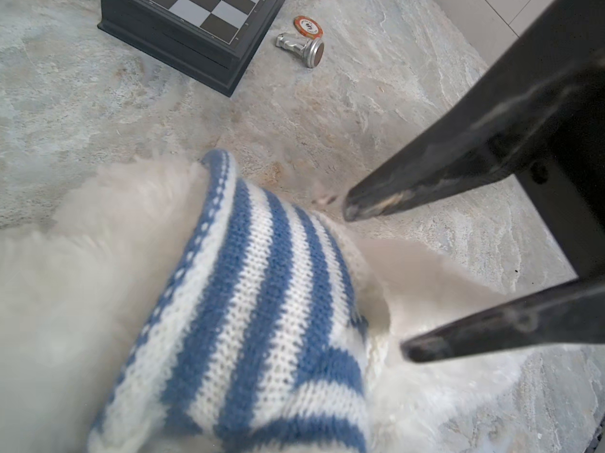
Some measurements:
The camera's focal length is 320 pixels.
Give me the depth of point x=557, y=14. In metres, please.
0.073 metres
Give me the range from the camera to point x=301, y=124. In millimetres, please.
337 millimetres
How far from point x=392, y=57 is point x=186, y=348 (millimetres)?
521 millimetres
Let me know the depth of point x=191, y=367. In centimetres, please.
7.0 centimetres
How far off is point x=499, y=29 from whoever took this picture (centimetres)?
66.3 centimetres
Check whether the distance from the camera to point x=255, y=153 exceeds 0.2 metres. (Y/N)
Y
